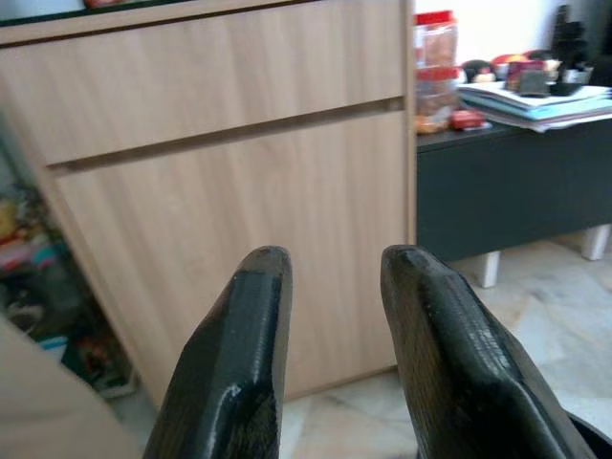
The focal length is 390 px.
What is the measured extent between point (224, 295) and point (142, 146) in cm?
56.8

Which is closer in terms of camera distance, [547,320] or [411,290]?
[411,290]

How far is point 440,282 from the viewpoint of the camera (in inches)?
2.86

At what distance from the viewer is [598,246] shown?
1.29 meters

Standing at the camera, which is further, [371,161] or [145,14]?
[371,161]

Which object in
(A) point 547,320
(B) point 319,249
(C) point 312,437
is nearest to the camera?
(B) point 319,249

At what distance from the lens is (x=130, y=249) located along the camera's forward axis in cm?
64.6

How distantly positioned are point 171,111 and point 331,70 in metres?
0.24

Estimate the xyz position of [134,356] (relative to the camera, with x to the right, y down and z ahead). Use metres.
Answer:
(-0.339, 0.246, 0.755)

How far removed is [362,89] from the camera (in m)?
0.61

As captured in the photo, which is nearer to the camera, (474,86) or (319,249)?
(319,249)

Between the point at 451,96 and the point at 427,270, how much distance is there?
1.00m

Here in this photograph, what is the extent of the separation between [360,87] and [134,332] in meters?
0.59

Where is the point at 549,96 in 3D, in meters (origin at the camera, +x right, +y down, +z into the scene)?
(0.548, -0.304, 0.909)

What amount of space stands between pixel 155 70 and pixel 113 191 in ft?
0.63

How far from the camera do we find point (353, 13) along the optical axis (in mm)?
552

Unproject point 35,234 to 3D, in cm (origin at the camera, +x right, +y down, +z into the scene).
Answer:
(-61.5, 1.5, 88.1)

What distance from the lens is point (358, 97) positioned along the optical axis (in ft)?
2.01

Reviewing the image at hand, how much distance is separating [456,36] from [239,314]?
100.1cm

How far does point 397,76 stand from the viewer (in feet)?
2.01

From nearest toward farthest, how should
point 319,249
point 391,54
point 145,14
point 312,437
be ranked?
point 145,14, point 391,54, point 319,249, point 312,437

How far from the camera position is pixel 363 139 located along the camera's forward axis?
649 millimetres

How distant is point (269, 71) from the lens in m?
0.56
